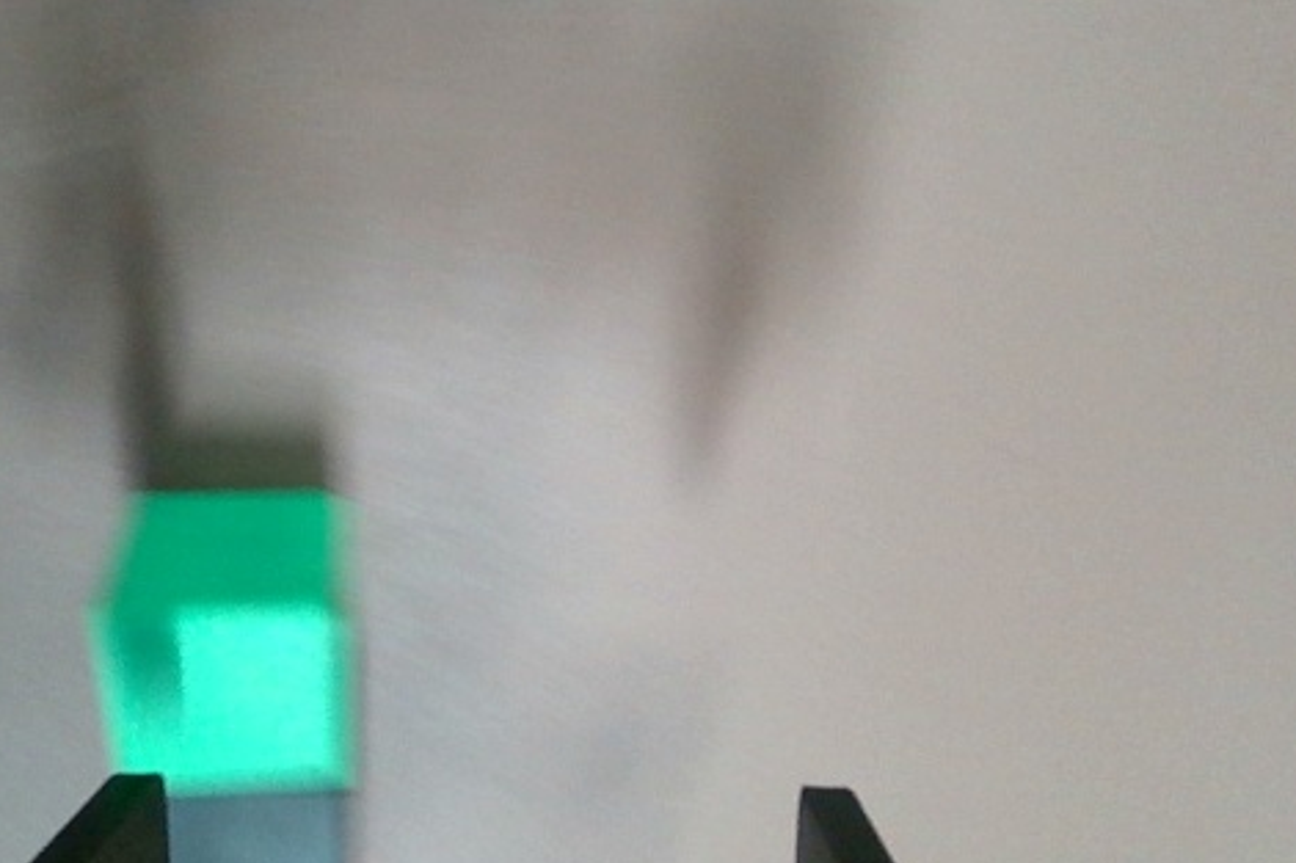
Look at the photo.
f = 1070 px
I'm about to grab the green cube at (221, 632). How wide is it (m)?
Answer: about 0.037 metres
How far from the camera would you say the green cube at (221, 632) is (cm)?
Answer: about 15.5 centimetres
